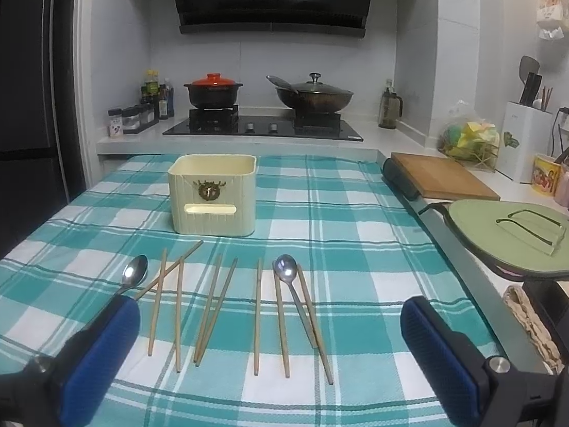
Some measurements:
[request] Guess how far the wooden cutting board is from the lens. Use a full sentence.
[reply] The camera depth at the wooden cutting board is 70.5 centimetres.
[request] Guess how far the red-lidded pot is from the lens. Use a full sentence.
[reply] The camera depth at the red-lidded pot is 121.4 centimetres.
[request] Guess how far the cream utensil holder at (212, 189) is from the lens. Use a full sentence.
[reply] The camera depth at the cream utensil holder at (212, 189) is 55.9 centimetres.
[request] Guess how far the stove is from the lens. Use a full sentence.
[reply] The camera depth at the stove is 126.4 centimetres.
